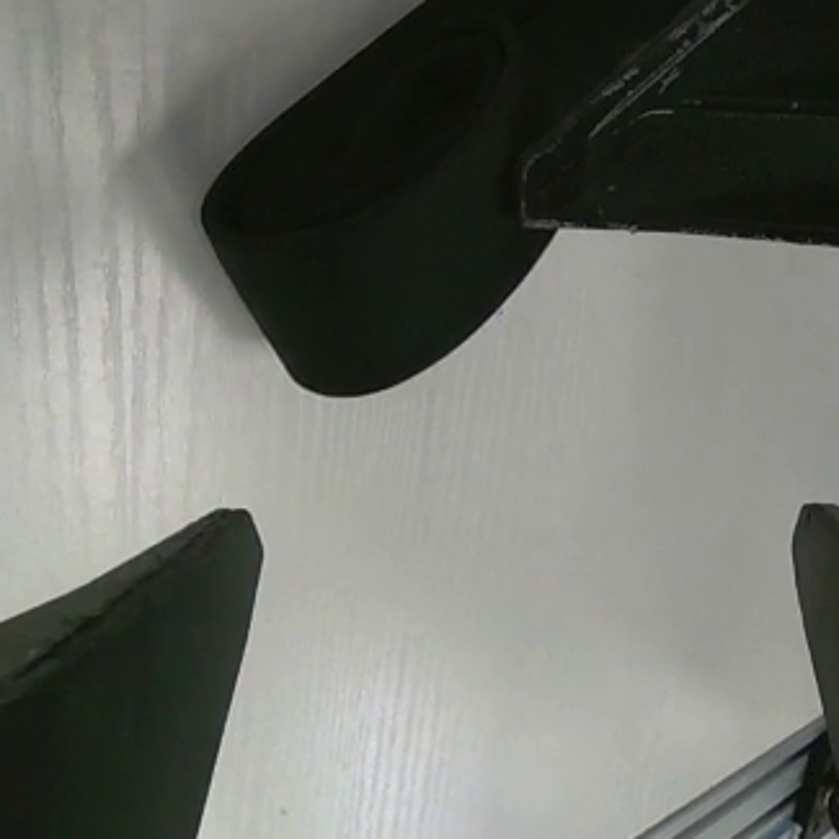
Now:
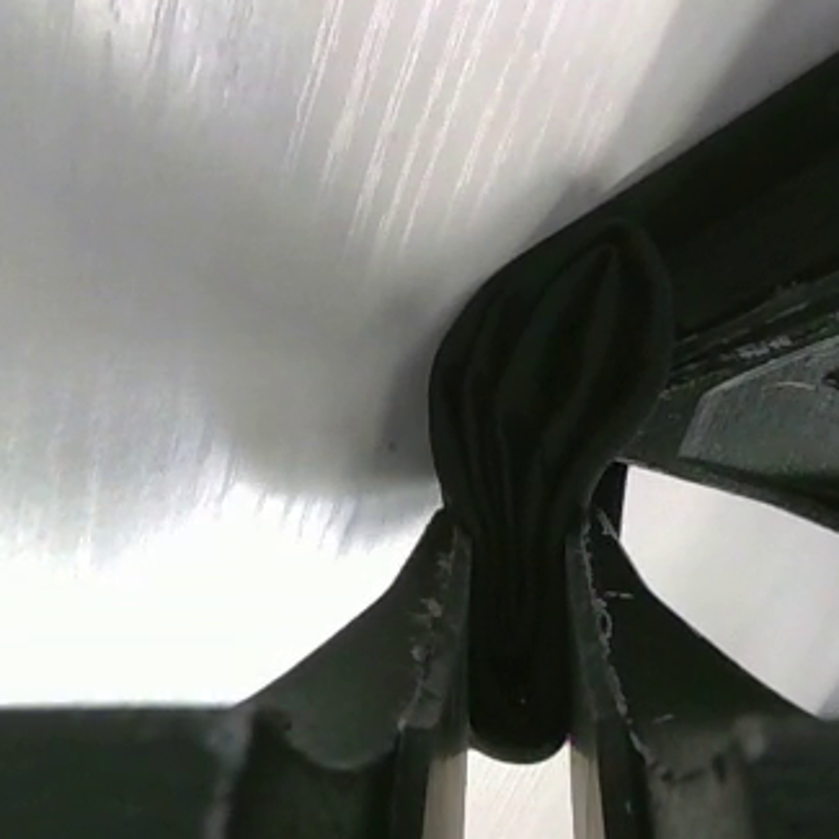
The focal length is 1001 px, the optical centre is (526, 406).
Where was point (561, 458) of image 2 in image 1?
[412, 104]
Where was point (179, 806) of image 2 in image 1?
on the gripper
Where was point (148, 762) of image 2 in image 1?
on the gripper
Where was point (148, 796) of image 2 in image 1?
on the gripper
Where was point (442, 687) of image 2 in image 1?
on the gripper
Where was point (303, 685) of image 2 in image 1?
on the gripper
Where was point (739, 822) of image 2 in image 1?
on the gripper
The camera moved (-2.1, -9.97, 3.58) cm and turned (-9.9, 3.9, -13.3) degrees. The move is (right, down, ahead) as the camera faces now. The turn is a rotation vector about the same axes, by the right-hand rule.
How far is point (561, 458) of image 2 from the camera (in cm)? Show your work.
Match in image 1: (412, 104)
Lens distortion: small
With the camera's turn undone = (412, 104) rotated by (9.9, -3.9, 13.3) degrees = (432, -128)
Disparity in y = -128 - 458 = -586 px
Pixels from centre = -128 - 406 = -534 px
Depth = (focal length * move down - pixels from centre * move ahead) / disparity = (1001 * (-9.97) - (-534) * 3.58) / (-586) = (-9979.97 - (-1911.72)) / (-586) = -8068.25 / (-586) = 13.8 cm
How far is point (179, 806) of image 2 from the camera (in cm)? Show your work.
Match in image 1: it moves with the camera, so can't triangulate
Depth by eye: about 3.2 cm
